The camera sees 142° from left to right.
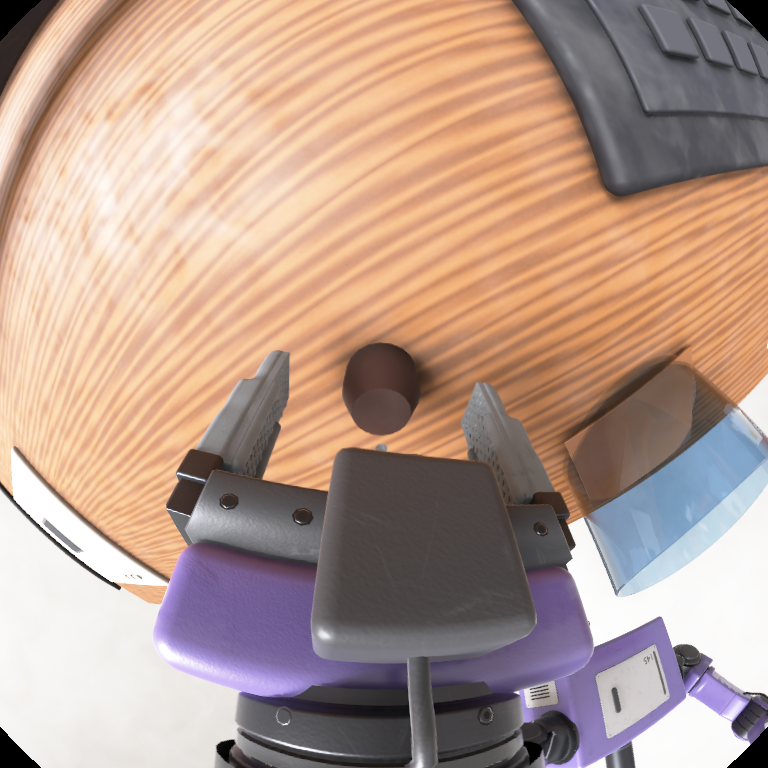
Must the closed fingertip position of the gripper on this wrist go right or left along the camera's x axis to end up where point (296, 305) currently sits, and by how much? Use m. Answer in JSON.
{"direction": "left", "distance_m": 0.050}

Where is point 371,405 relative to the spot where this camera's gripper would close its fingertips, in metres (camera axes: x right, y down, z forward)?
(-0.005, 0.008, 0.004)

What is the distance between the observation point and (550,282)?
0.537ft

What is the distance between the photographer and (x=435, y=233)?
0.497ft

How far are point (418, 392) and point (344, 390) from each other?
0.138 feet

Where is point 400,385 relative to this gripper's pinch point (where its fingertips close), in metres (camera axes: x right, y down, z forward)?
(0.010, -0.002, 0.003)

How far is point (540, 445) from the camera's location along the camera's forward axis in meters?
0.24

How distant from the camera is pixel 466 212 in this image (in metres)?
0.14

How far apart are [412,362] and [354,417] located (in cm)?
4.9

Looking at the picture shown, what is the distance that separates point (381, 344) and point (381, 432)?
0.171 ft

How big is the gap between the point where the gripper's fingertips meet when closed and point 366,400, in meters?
0.01

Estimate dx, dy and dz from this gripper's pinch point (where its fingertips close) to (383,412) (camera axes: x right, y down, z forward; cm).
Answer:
(0.1, 1.2, 0.7)

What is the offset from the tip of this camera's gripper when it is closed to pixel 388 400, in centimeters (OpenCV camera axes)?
(0.4, 0.6, 0.2)

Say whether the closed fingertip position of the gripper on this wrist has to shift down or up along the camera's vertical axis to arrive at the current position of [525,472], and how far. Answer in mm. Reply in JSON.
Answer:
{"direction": "down", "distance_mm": 29}

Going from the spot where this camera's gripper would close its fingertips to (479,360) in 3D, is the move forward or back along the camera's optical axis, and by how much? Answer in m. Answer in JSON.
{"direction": "forward", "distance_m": 0.035}

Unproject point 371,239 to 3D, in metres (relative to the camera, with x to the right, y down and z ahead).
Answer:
(-0.007, -0.077, 0.154)

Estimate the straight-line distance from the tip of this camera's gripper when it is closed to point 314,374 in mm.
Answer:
60

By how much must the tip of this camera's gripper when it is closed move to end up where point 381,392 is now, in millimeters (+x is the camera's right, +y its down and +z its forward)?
(0, 1, 0)

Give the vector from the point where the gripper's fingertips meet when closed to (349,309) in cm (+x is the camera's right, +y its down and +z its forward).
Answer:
(-1.9, -4.6, 1.7)

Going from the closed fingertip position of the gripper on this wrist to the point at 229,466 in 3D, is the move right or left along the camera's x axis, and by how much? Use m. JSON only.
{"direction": "left", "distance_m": 0.045}
